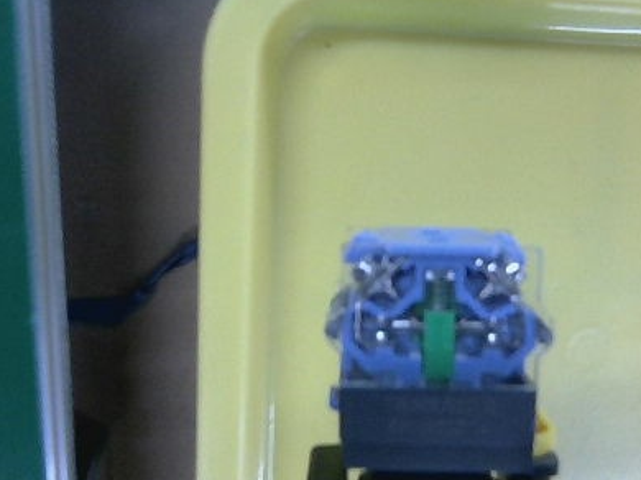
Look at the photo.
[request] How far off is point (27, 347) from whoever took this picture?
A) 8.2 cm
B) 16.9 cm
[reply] B) 16.9 cm
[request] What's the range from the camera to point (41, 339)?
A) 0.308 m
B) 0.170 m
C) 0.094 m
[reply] B) 0.170 m
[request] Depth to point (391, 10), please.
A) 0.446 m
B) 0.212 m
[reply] B) 0.212 m
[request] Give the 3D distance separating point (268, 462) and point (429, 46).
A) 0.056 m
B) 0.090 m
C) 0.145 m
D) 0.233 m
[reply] C) 0.145 m
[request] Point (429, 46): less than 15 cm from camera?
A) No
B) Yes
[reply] A) No
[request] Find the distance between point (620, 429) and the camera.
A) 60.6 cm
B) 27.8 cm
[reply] B) 27.8 cm
